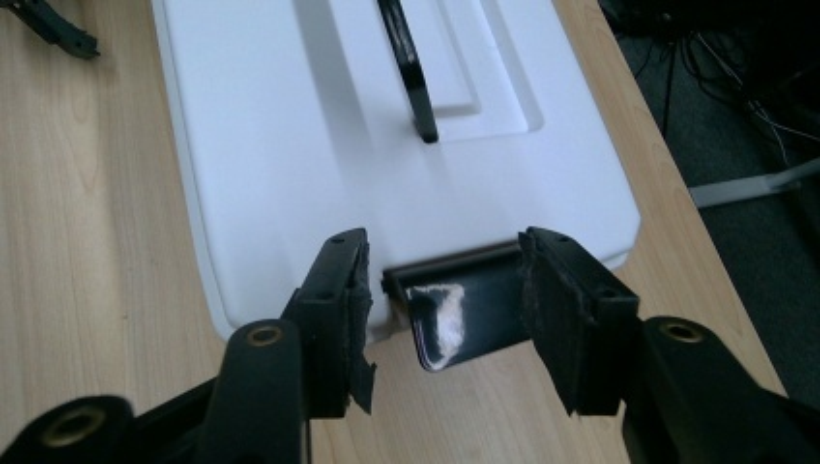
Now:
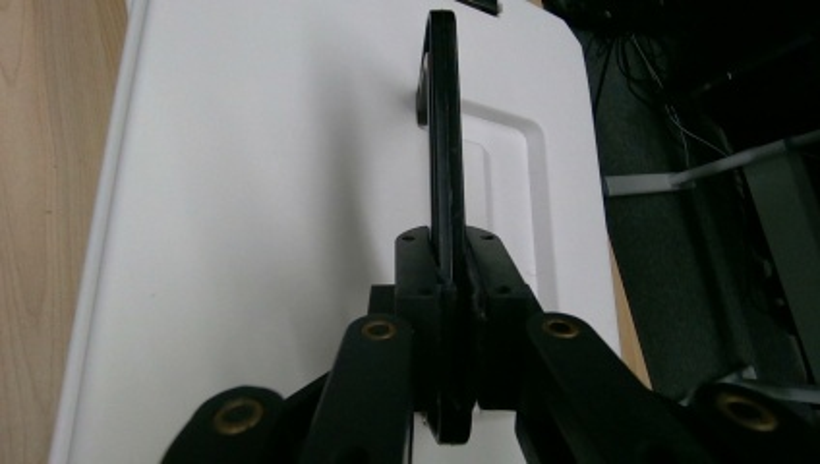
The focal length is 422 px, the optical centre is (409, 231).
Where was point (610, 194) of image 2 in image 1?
[698, 206]
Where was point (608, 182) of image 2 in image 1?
[693, 194]
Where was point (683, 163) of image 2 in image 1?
[781, 162]
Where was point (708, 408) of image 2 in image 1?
on the gripper
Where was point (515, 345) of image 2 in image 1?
on the gripper
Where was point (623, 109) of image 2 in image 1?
[698, 112]
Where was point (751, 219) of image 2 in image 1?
out of view
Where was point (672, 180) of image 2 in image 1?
[770, 183]
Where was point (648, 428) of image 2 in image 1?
on the gripper
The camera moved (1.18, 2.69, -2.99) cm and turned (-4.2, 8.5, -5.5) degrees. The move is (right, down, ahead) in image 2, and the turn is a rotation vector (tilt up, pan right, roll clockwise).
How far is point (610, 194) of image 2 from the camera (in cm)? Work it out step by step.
Match in image 1: (698, 206)
Lens distortion: small
With the camera's turn undone = (698, 206) rotated by (4.2, -8.5, 5.5) degrees = (617, 201)
Shift in x = 617 - 610 = 7 px, too small to triangulate
Depth ~ 136.5 cm
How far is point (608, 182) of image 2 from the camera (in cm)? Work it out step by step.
Match in image 1: (693, 194)
Lens distortion: small
With the camera's turn undone = (693, 194) rotated by (4.2, -8.5, 5.5) degrees = (615, 189)
Shift in x = 615 - 608 = 7 px, too small to triangulate
Depth ~ 137.0 cm
